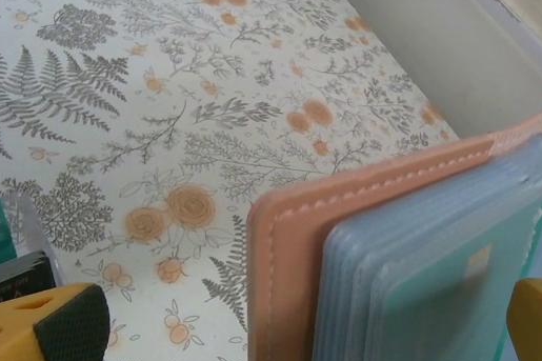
> With respect to the gripper, is the teal card seen at 439,317 located on the left or on the right?
right
